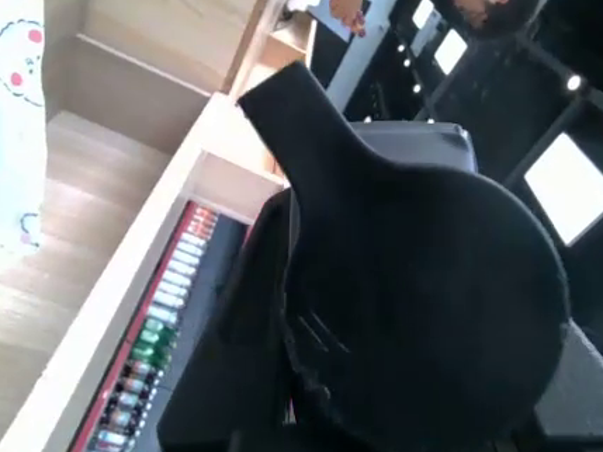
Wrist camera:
**Question:** How far is the spot at pixel (217, 77) from me, looking through this camera in cm?
**Answer:** Estimated at 81.0 cm.

**Question:** Along the viewing direction, how far away is the spot at pixel (16, 125) in cm?
**Answer:** Around 42.9 cm.

**Question:** Distance of the spot at pixel (52, 381) from the lens in cm?
**Answer:** About 35.5 cm.

**Question:** quick q: the spot at pixel (187, 155) under 150 cm from the cam? Write 1 for yes and 0 for no.
**Answer:** 1

**Question:** Tell which is farther away: the spot at pixel (62, 372) or the spot at pixel (55, 211).
**Answer:** The spot at pixel (55, 211) sits farther back.

**Question:** how far away is the spot at pixel (156, 105) from the camera in this shot
(Unit: cm)
**Answer:** Maybe 81.8 cm.

**Question:** How much distance lies between the spot at pixel (187, 155) and the spot at pixel (55, 211), point to point in cm?
**Answer:** Approximately 20.8 cm.

